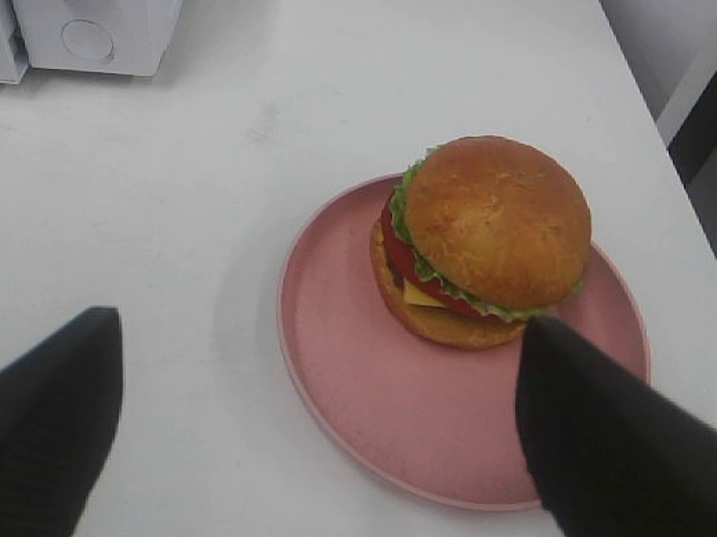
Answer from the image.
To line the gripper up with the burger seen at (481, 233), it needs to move 7.6cm right.
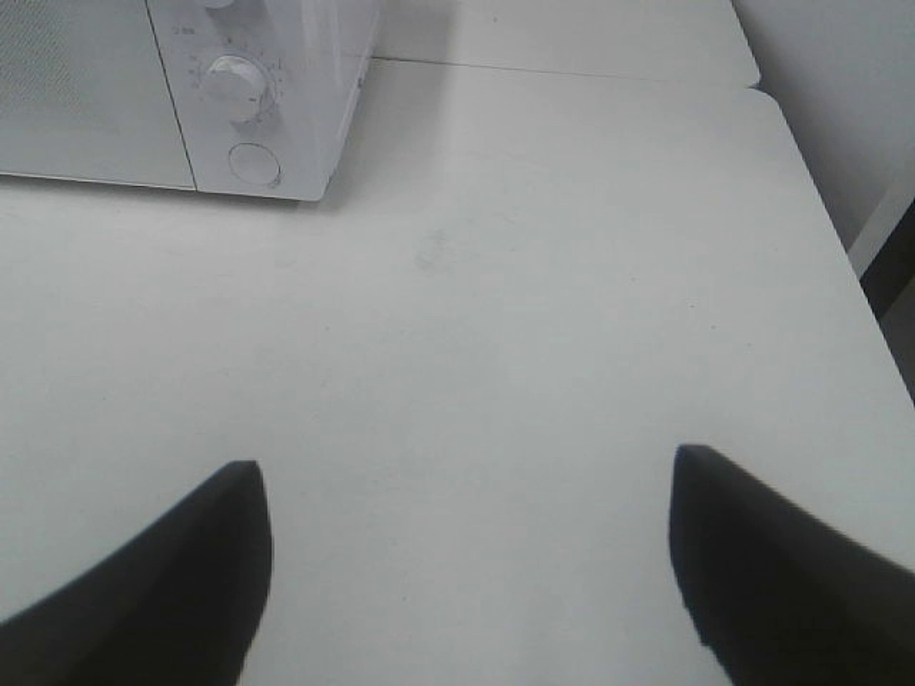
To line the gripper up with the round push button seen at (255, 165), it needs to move 13.3cm left.
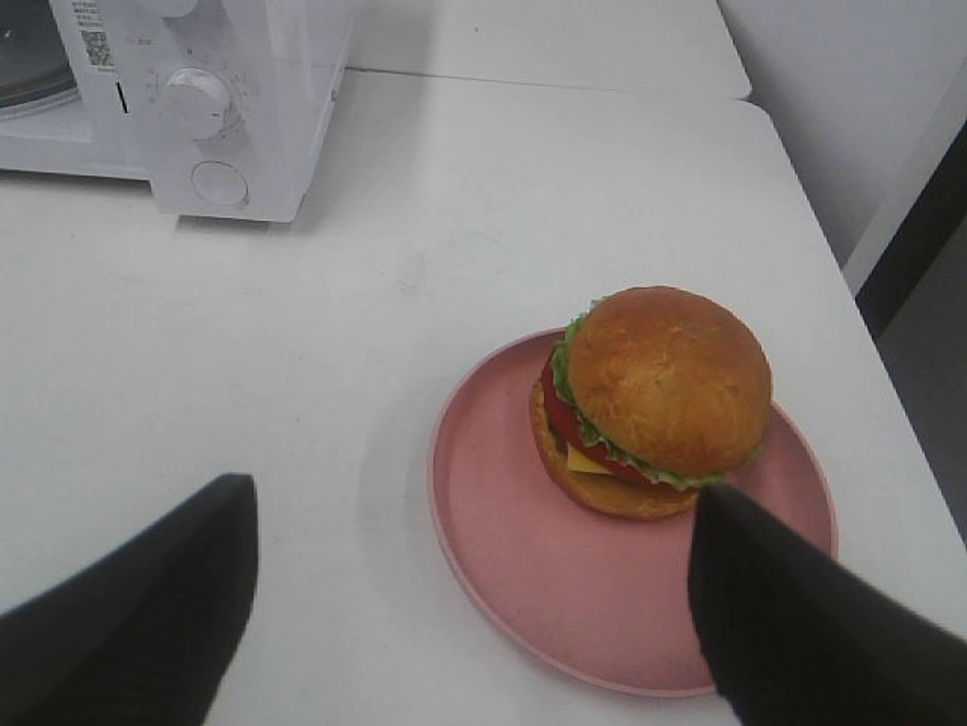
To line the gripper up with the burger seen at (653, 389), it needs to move 7.7cm right.
